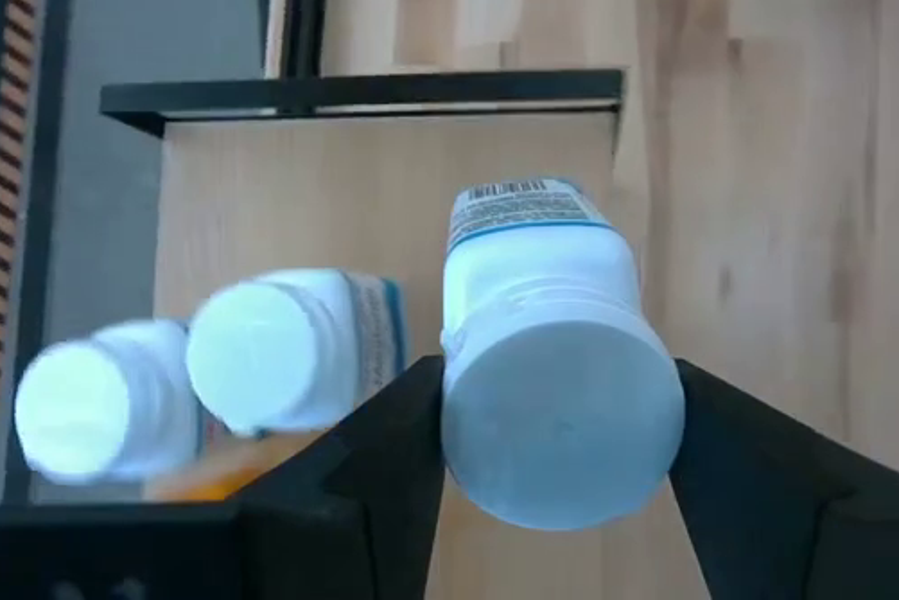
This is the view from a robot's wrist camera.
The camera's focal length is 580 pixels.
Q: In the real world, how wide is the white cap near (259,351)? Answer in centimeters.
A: roughly 3.8 centimeters
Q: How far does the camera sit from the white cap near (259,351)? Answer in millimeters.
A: Around 155 millimeters.
